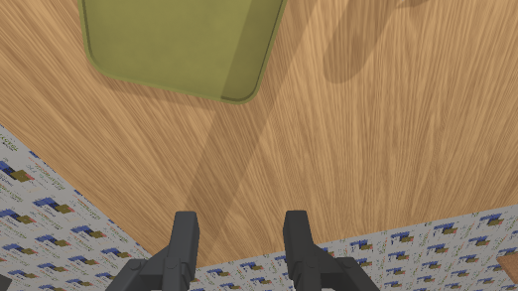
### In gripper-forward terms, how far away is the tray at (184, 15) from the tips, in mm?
about 300 mm

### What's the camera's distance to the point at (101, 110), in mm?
about 423 mm

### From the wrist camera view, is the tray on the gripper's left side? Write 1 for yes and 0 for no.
1

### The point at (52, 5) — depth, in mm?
about 322 mm

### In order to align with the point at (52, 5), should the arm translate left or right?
left

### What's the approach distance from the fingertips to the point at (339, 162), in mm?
about 308 mm

